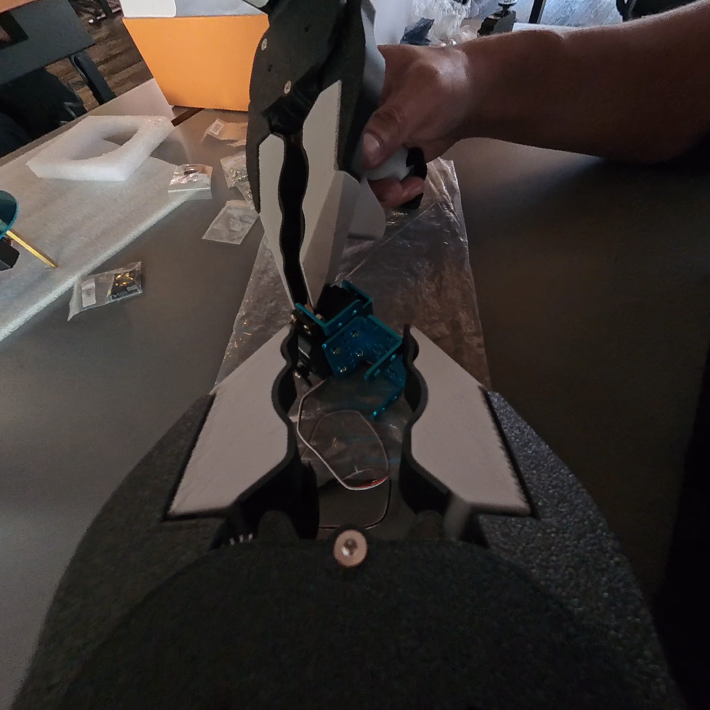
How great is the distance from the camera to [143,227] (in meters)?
0.288

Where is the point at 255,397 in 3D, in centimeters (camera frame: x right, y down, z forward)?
(-3.0, 1.3, 9.0)

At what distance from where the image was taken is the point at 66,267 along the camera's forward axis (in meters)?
0.267

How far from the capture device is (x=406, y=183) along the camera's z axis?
21.6cm

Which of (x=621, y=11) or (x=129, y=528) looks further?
(x=621, y=11)

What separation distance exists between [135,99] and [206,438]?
622 mm

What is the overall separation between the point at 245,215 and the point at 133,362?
0.165 metres

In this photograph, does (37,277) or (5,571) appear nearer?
(5,571)

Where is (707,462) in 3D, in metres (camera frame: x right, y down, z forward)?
(0.168, 0.051, 0.142)

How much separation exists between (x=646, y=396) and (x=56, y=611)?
247mm

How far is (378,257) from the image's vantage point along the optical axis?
242 millimetres

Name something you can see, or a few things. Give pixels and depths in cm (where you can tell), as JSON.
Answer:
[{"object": "clear plastic bag", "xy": [418, 284]}, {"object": "black servo", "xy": [307, 345], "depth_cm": 14.9}, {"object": "orange box", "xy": [199, 65], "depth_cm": 36.1}, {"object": "small blue bracket assembly", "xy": [359, 347], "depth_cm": 16.0}, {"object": "grey table", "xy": [576, 307], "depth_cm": 20.3}]

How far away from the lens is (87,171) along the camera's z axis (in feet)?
1.059

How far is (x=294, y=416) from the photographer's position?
0.602ft

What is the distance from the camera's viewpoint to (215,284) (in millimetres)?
245

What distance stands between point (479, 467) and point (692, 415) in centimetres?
18.2

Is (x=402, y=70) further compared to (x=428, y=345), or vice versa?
(x=402, y=70)

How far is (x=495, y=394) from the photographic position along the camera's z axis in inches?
3.60
